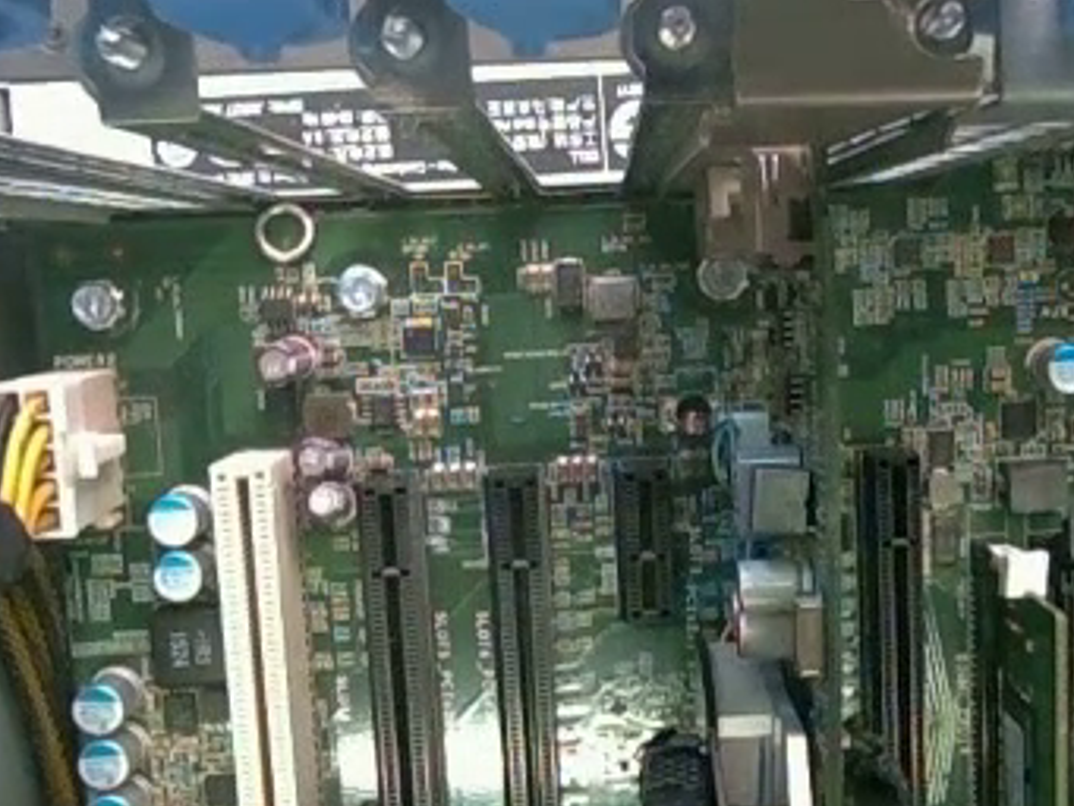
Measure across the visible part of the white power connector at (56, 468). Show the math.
Physical size ≈ 2.4 cm
Opposite edges: (44, 373), (66, 538)
Size in the image = sqrt((66 - 44)^2 + (538 - 373)^2) = 166 px
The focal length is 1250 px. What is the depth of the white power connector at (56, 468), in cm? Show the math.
Distance = focal length * physical size / size in the image = 1250 * 2.4 / 166 = 18.1 cm
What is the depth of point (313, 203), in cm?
19.7
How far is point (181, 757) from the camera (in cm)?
20.4
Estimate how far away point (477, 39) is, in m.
0.094
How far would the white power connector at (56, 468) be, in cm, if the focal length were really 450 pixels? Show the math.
Distance = focal length * physical size / size in the image = 450 * 2.4 / 166 = 6.5 cm
